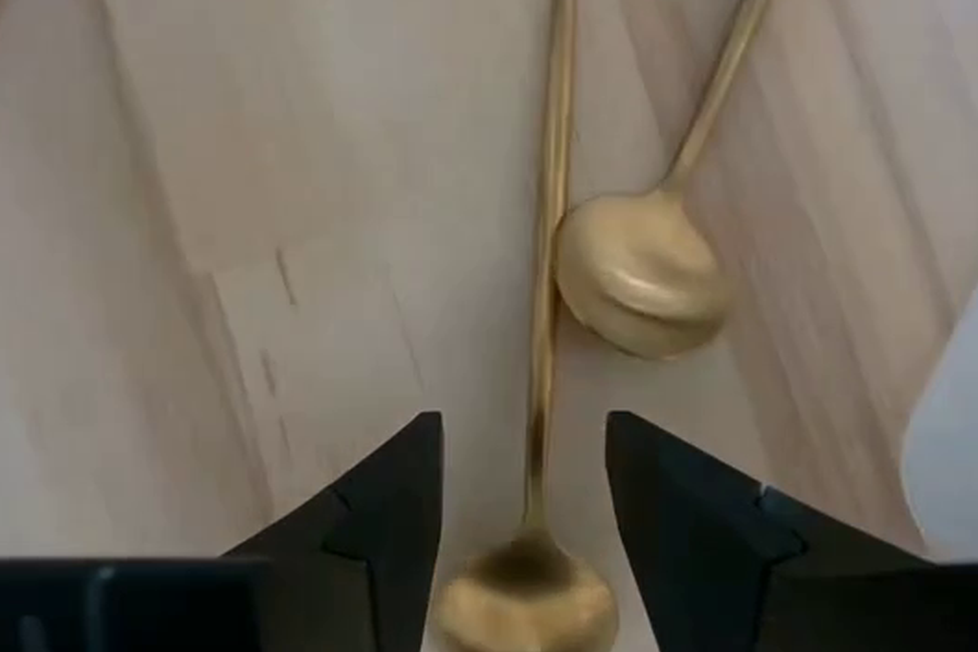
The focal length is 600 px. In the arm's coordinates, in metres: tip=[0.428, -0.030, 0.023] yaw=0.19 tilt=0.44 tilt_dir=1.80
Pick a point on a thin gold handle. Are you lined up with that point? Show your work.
Thin gold handle: pixel (561, 65)
Spot straight below the gripper: (527, 420)
Error right in the picture ≈ 0.009 m
Error up in the picture ≈ 0.082 m
Picture right, in the arm's axes = (cos(yaw), sin(yaw)) = (cos(0.19), sin(0.19)) = (0.982, 0.189)
Picture up, in the arm's axes = (-sin(yaw), cos(yaw)) = (-0.189, 0.982)
Move = error right × picture right + error up × picture up = 0.009 × (0.982, 0.189) + 0.082 × (-0.189, 0.982) = (-0.007, 0.082) m
Target = tip + move = (0.428, -0.030) + (-0.007, 0.082) = (0.421, 0.052) m
Length of the move = √((-0.007)² + 0.082²) = 0.082 m
Lined up (within 0.02 m)? 0.082 ≥ 0.02, so no
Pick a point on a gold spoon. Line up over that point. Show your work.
Gold spoon: pixel (643, 283)
Spot straight below the gripper: (527, 420)
Error right in the picture ≈ 0.023 m
Error up in the picture ≈ 0.029 m
Picture right, in the arm's axes = (cos(yaw), sin(yaw)) = (cos(0.19), sin(0.19)) = (0.982, 0.189)
Picture up, in the arm's axes = (-sin(yaw), cos(yaw)) = (-0.189, 0.982)
Move = error right × picture right + error up × picture up = 0.023 × (0.982, 0.189) + 0.029 × (-0.189, 0.982) = (0.017, 0.033) m
Target = tip + move = (0.428, -0.030) + (0.017, 0.033) = (0.445, 0.003) m
Length of the move = √(0.017² + 0.033²) = 0.037 m
Lined up to begin with (within 0.02 m)? 0.037 ≥ 0.02, so no
